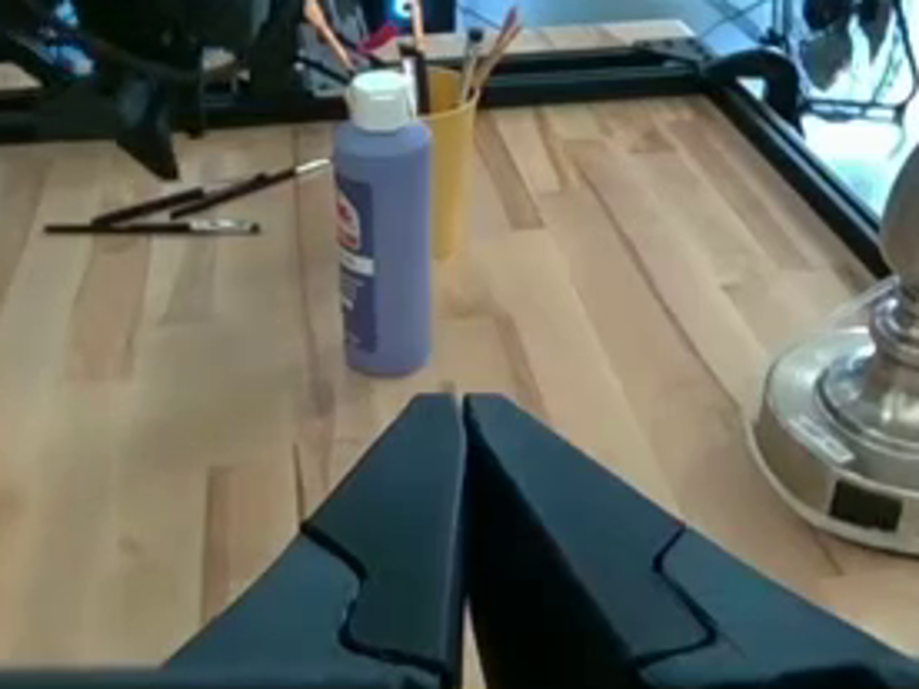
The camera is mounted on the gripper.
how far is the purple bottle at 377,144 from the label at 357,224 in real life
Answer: 1.8 inches
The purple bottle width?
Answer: 1.8 inches
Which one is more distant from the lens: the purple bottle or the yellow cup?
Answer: The yellow cup
